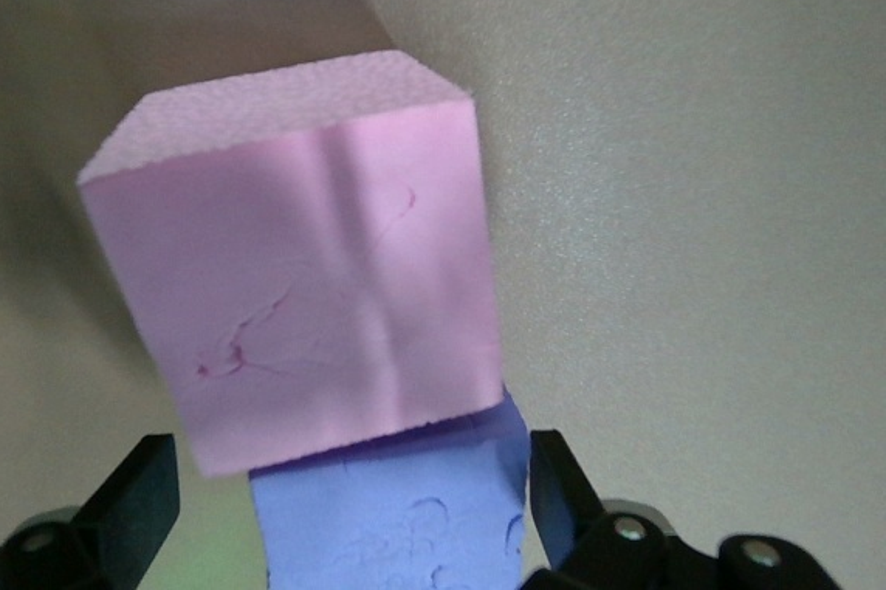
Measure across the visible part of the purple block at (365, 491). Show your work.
True size ≈ 6.0 cm
Edge pixels: (251, 491), (524, 491)
Size in the image = 524 − 251 = 273 px
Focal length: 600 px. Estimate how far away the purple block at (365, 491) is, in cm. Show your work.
Distance = focal length × true size / size in the image = 600 × 6.0 / 273 = 13.2 cm
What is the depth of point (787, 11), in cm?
14.9
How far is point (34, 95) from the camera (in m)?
0.147
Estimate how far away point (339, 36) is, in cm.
14.6
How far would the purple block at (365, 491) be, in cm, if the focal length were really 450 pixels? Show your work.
Distance = focal length × true size / size in the image = 450 × 6.0 / 273 = 9.9 cm
